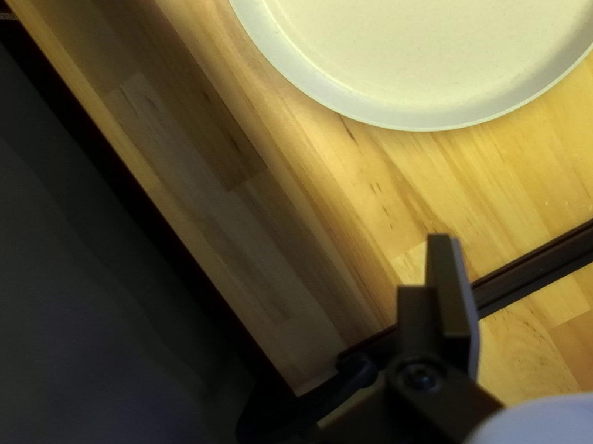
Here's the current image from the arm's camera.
proximity winner the surface at (191,198) vs the surface at (573,416) = surface at (573,416)
the surface at (62,54) camera depth (centimetres) = 43.7
the surface at (573,416)–the surface at (191,198) distance (centimetres) = 39.4
the surface at (492,325) camera depth (centimetres) = 43.1
farther target (the surface at (203,271), the surface at (406,358)) = surface at (203,271)
depth reading for the surface at (229,137) (centimetres) = 43.1
